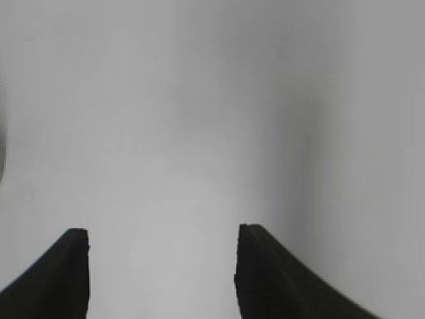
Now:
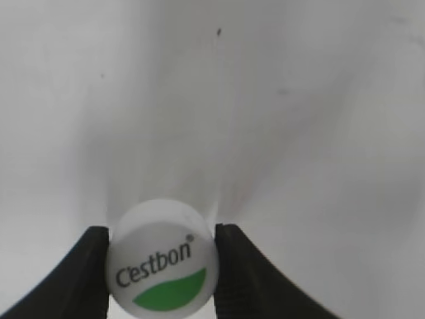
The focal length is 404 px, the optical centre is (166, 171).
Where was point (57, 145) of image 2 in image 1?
[123, 142]
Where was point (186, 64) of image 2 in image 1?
[168, 110]
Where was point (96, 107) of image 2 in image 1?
[137, 127]
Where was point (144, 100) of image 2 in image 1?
[154, 123]
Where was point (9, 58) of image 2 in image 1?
[106, 112]
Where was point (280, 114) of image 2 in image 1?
[204, 125]
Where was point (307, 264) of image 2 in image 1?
[223, 185]
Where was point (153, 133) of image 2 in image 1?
[158, 135]
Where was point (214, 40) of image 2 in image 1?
[177, 100]
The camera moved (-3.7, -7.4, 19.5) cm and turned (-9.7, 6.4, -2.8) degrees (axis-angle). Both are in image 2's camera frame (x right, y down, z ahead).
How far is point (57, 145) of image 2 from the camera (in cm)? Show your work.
In image 1: (123, 142)
Lens distortion: small
With the camera's turn undone = (123, 142) rotated by (9.7, -6.4, 2.8) degrees = (78, 67)
Shift in y = 67 - 145 = -78 px
Pixels from centre = 67 - 171 = -104 px
Depth = (focal length · move down - pixels from centre · move ahead) / shift = (404 · (-7.4) - (-104) · 19.5) / (-78) = (-2989.6 - (-2028)) / (-78) = -961.6 / (-78) = 12.3 cm
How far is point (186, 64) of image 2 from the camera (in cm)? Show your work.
In image 1: (168, 110)
Lens distortion: small
With the camera's turn undone = (168, 110) rotated by (9.7, -6.4, 2.8) degrees = (127, 36)
Shift in x = 127 - 186 = -59 px
Pixels from centre = 127 - 166 = -39 px
Depth = (focal length · move right - pixels from centre · move ahead) / shift = (404 · (-3.7) - (-39) · 19.5) / (-59) = (-1494.8 - (-760.5)) / (-59) = -734.3 / (-59) = 12.4 cm
